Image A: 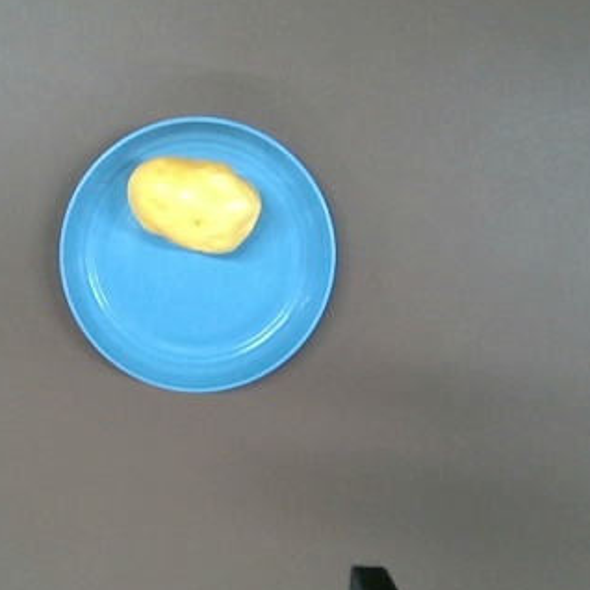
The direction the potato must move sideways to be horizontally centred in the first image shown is right.
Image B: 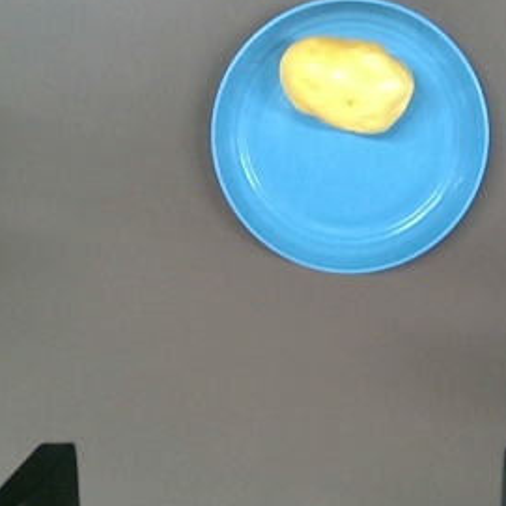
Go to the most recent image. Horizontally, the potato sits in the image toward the right.
